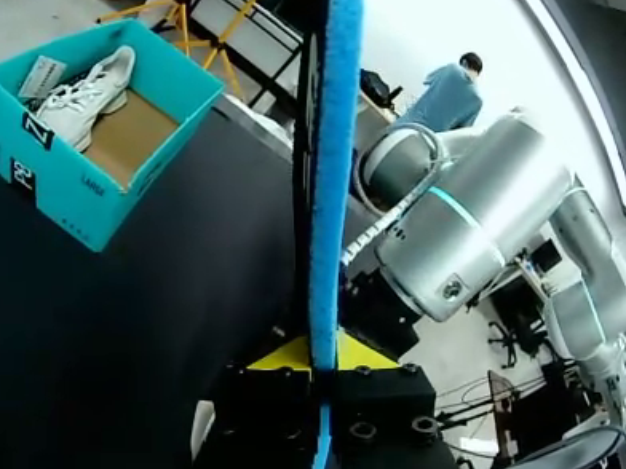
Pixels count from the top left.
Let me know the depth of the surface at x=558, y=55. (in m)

2.34 meters

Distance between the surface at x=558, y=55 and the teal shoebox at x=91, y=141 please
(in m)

3.74 meters

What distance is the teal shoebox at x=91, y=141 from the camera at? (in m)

0.51 meters

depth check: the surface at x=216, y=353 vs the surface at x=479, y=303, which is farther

the surface at x=479, y=303

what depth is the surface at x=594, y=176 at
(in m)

3.09 meters

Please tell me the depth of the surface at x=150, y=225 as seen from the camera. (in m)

0.53 meters

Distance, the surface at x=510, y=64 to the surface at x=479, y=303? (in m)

2.79 meters

